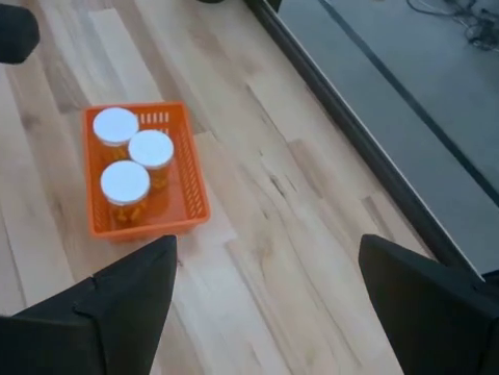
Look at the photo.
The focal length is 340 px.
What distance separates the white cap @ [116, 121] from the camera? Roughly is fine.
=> around 35 centimeters
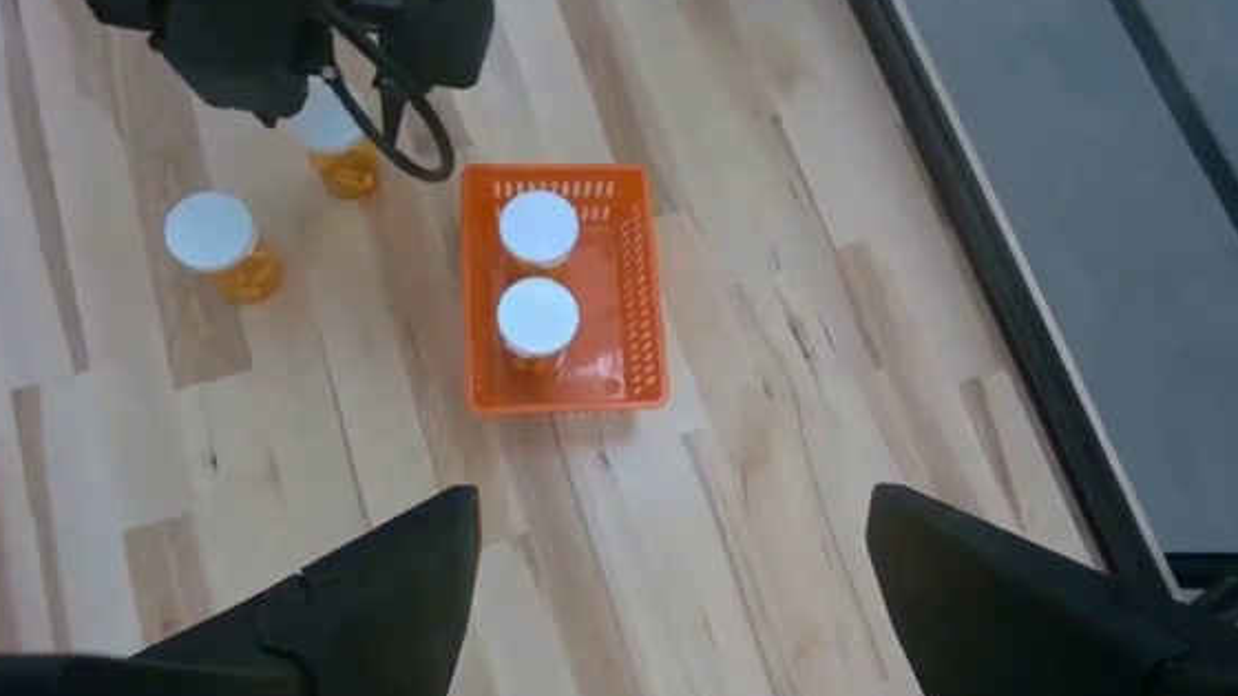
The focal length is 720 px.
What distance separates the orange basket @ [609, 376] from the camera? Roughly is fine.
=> around 46 centimeters
